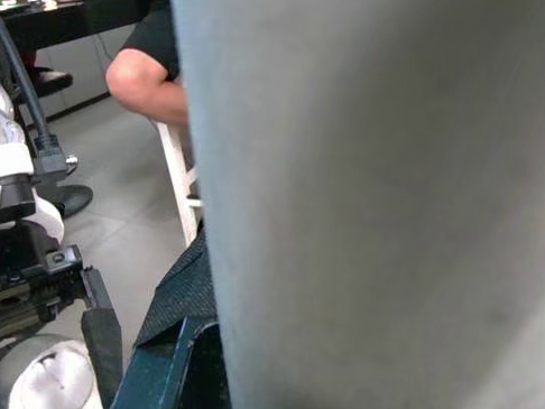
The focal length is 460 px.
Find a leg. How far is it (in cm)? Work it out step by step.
Pixel: (137, 83)
Endpoints: (136, 111), (166, 69)
Span in pixels = √((166 - 136)² + (111 - 69)²) = 52 px
Physical span ≈ 11.0 cm
Distance = focal length · physical span / span in pixels = 460 · 11.0 / 52 = 97.3 cm
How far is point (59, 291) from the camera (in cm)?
24.5
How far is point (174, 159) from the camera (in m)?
1.13
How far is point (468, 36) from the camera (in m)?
0.04
